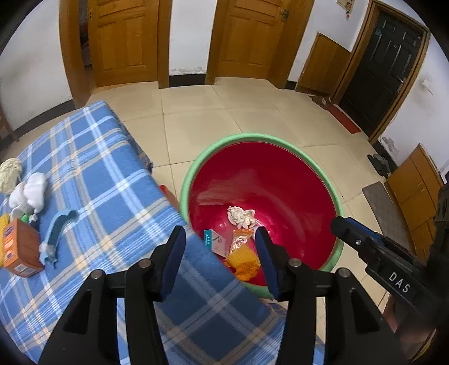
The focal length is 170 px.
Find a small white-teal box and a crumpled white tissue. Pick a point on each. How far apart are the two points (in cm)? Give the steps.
Small white-teal box: pixel (217, 241), depth ~ 36.4 cm
Crumpled white tissue: pixel (240, 216), depth ~ 43.2 cm
Gap across the image ~ 7.3 cm
Depth gap = 43.2 - 36.4 = 6.8 cm
Total distance = sqrt(gap across the image**2 + depth gap**2) = sqrt(7.3**2 + 6.8**2) = 10.0 cm
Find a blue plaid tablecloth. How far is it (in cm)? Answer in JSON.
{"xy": [112, 179], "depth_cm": 16.9}
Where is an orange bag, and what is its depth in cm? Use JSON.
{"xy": [244, 267], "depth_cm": 34.7}
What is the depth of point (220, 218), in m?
0.439
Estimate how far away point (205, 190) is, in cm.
30.9
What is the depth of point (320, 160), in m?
1.118
